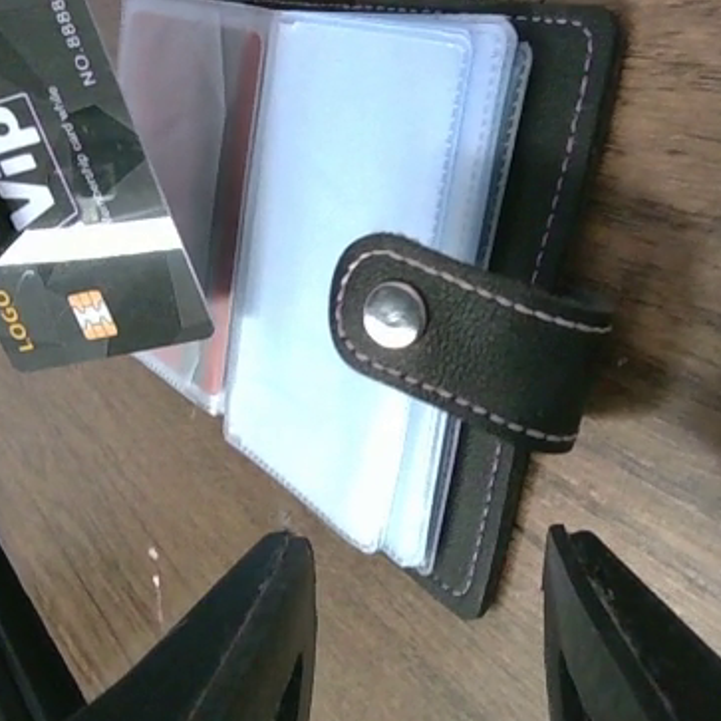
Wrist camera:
To push the black card holder near column 575, row 38 aside, should the gripper travel along the left or right part of the frame?

right

Would cropping away the left half of the photo leave the part of the black card holder near column 575, row 38 in it?

yes

